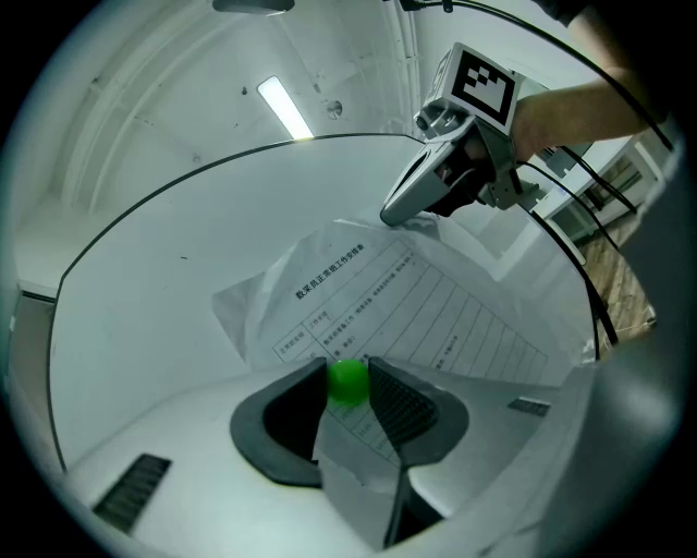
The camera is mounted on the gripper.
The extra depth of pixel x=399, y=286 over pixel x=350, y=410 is 5.2 centimeters.
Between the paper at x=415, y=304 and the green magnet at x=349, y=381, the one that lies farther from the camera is the paper.
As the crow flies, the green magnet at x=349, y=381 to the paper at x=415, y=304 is 8.1 centimeters.
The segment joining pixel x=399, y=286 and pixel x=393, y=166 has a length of 29.0 centimeters.
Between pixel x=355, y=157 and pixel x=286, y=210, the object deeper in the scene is pixel x=355, y=157.
